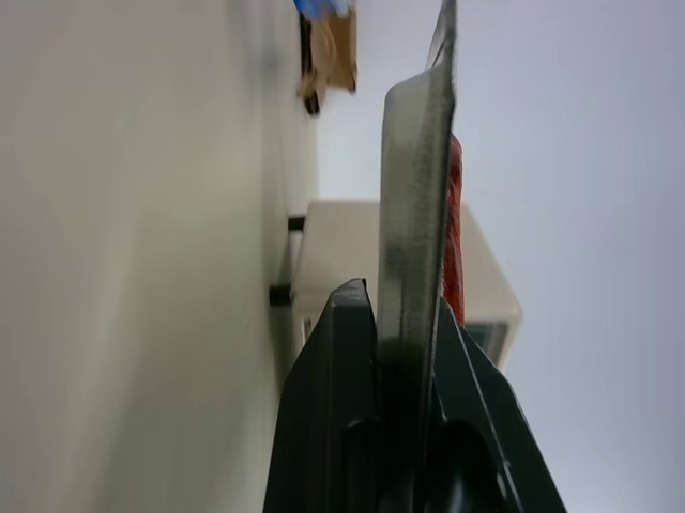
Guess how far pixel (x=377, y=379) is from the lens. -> ~6.3cm.
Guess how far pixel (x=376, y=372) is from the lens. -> ~6.4cm.
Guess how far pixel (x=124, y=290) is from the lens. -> ~10.5cm.
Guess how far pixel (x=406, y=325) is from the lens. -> ~5.9cm.
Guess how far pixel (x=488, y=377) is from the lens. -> ~6.5cm.
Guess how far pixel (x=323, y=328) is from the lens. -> ~7.2cm.
